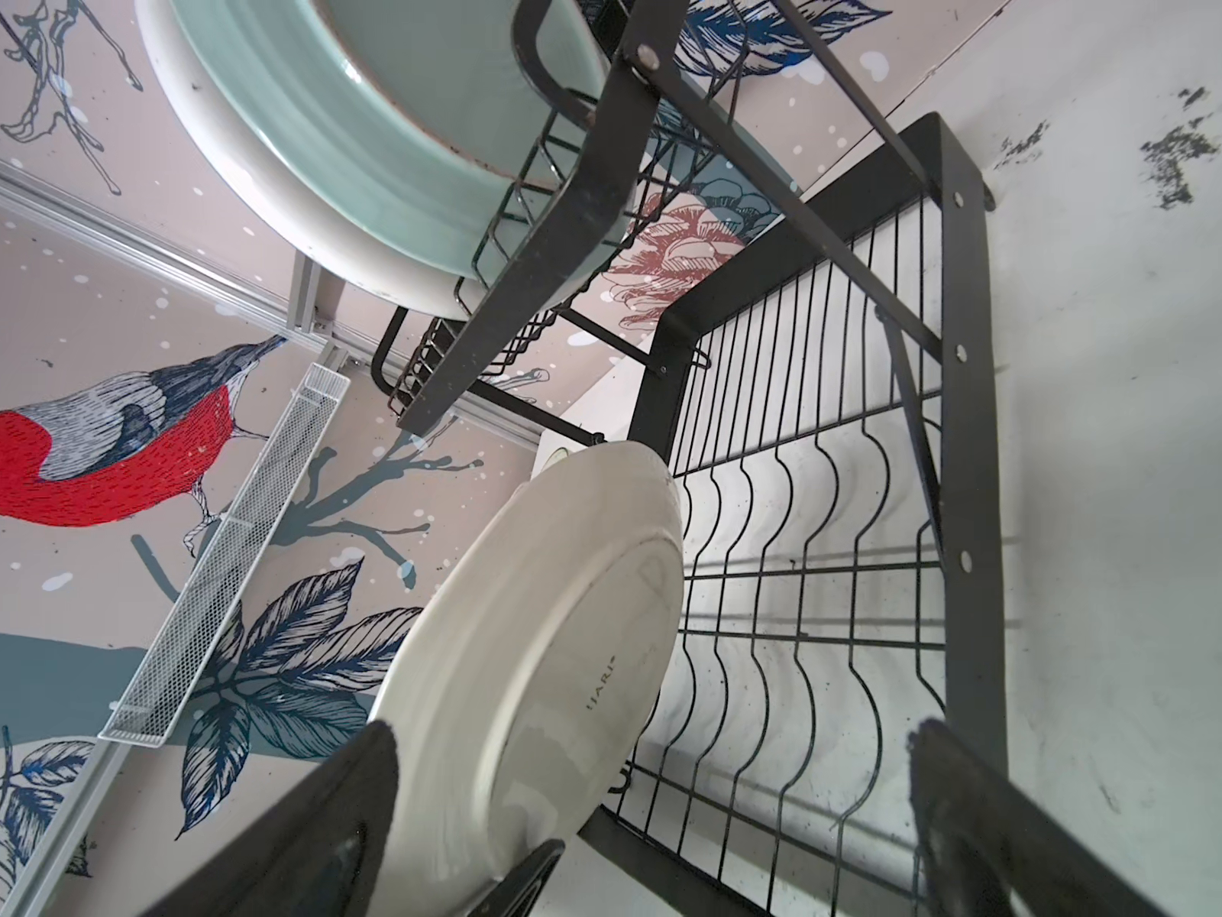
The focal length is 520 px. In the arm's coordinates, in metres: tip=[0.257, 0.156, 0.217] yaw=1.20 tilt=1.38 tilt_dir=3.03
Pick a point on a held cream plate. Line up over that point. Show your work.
Held cream plate: at (550, 659)
Going straight down, the gripper lands at: (1106, 857)
Error right in the picture ~ -0.071 m
Error up in the picture ~ 0.045 m
Picture right, in the arm's axes = (cos(yaw), sin(yaw)) = (cos(1.20), sin(1.20)) = (0.362, 0.932)
Picture up, in the arm's axes = (-sin(yaw), cos(yaw)) = (-0.932, 0.362)
Move = error right * picture right + error up * picture up = -0.071 * (0.362, 0.932) + 0.045 * (-0.932, 0.362) = (-0.068, -0.050) m
New position = tip + move = (0.257, 0.156) + (-0.068, -0.050) = (0.189, 0.106) m
Distance to move = sqrt((-0.068)**2 + (-0.050)**2) = 0.084 m
Lined up to begin with (within 0.02 m)? 0.084 >= 0.02, so no
